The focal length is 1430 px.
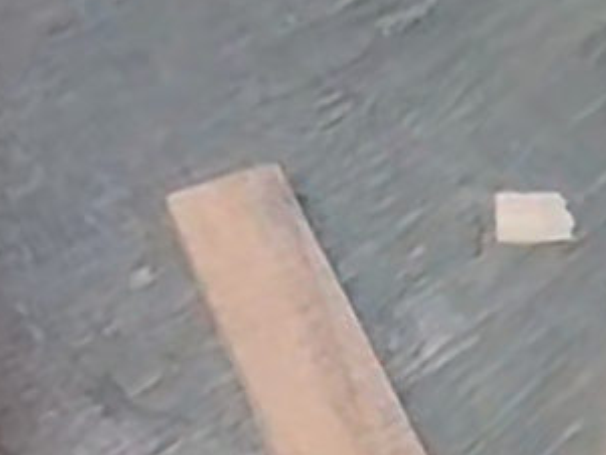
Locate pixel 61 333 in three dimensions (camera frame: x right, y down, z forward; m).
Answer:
(-0.106, 0.047, 0.631)

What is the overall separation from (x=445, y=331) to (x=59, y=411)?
0.561 feet

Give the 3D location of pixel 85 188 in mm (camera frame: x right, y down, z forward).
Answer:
(-101, -18, 666)

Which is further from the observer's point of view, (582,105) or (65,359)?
(582,105)

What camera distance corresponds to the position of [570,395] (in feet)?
2.010

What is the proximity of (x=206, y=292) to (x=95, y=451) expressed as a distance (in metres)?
0.085

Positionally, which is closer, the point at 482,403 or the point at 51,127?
the point at 482,403

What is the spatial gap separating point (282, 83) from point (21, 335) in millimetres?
179

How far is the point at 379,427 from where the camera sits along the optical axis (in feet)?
1.925

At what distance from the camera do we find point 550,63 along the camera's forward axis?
700 mm

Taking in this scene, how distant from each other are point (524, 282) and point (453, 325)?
0.126 feet

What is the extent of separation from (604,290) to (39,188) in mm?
262

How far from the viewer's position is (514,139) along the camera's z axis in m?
0.680

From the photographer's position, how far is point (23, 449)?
0.603m

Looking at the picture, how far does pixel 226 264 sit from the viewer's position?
0.635m

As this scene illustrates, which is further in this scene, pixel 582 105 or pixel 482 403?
pixel 582 105

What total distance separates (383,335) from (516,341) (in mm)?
58

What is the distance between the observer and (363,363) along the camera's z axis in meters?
0.604

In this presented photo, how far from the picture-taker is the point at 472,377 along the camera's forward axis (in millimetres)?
619

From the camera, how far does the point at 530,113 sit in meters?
0.688

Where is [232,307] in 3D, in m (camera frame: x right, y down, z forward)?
(-0.031, 0.035, 0.626)
